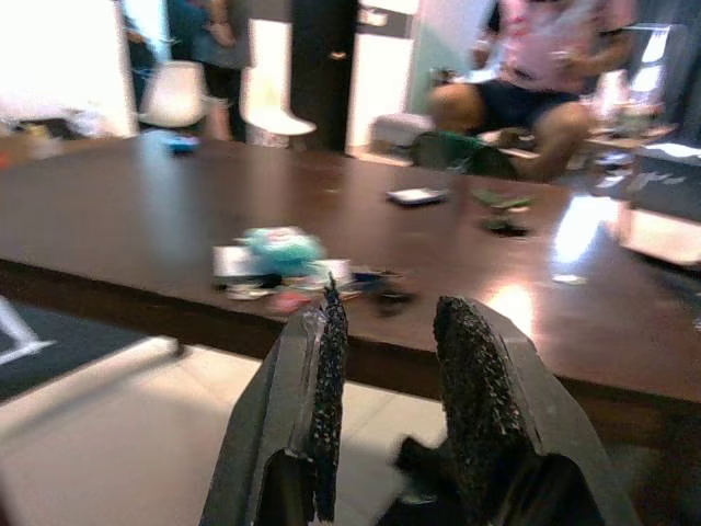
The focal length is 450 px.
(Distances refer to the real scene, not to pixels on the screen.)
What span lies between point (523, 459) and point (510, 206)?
0.79 meters

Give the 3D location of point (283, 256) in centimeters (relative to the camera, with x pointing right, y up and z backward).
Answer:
(-6.8, 0.1, -45.4)

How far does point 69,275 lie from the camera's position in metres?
0.46

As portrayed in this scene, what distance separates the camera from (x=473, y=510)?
80 millimetres

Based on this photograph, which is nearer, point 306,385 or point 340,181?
point 306,385

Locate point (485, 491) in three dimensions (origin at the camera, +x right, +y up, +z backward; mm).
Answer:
(23, -39, -75)

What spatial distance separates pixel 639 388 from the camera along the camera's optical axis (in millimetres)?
347

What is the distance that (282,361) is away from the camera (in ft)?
0.26

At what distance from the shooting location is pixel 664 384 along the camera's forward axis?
35.4cm

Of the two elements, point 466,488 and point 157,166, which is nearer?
point 466,488

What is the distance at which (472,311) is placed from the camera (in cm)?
10.0

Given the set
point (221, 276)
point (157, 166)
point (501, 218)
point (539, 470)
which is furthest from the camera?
point (157, 166)

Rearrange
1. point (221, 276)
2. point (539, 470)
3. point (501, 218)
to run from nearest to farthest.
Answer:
point (539, 470) → point (221, 276) → point (501, 218)

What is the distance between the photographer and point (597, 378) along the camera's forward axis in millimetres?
354

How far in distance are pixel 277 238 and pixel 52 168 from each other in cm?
60.3

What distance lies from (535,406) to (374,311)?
354mm

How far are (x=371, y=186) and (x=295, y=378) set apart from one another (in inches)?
31.12

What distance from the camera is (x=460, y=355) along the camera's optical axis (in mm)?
92

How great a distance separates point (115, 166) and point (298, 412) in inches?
36.15

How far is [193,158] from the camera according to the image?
0.93m

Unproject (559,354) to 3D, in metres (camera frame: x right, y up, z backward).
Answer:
(0.180, -0.083, -0.384)

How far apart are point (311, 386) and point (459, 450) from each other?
1.33 inches

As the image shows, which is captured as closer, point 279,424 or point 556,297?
point 279,424
